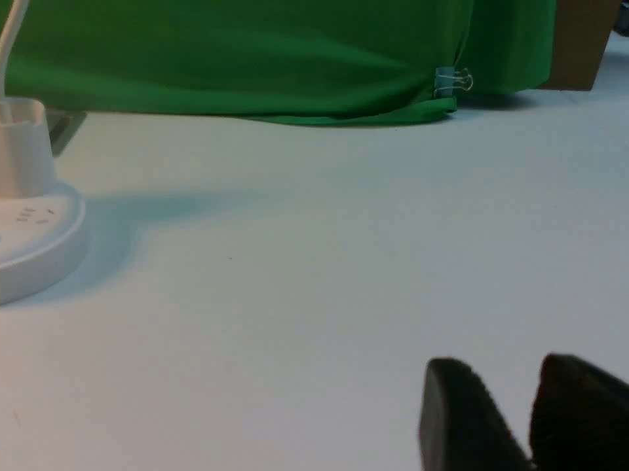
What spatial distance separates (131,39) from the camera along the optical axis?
54.4 cm

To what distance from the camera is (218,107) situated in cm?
57.4

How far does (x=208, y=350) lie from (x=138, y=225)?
13.9cm

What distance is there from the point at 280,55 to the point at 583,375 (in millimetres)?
501

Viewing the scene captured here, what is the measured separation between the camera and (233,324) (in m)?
0.32

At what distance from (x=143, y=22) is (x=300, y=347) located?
0.37 m

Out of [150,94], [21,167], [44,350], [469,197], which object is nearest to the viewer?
[44,350]

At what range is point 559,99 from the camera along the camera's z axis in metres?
0.66

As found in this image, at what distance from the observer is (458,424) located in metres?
0.09

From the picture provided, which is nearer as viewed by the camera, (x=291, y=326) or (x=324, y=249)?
(x=291, y=326)

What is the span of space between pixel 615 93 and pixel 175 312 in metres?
0.57

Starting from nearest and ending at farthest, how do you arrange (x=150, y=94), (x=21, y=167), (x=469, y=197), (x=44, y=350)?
(x=44, y=350) → (x=21, y=167) → (x=469, y=197) → (x=150, y=94)

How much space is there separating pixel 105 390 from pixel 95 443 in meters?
0.03

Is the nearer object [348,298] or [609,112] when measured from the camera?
[348,298]

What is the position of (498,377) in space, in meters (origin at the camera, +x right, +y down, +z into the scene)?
(0.090, 0.070, 0.297)

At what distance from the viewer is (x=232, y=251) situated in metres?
0.38

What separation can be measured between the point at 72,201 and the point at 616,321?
32.6cm

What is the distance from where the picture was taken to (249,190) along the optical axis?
451mm

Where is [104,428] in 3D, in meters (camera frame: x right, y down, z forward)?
(-0.092, 0.085, 0.256)

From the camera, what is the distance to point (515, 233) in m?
0.42

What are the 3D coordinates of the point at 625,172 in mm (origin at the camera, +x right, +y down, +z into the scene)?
(257, -52, 509)

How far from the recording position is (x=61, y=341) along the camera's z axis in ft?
0.99

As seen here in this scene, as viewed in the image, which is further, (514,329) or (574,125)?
(574,125)
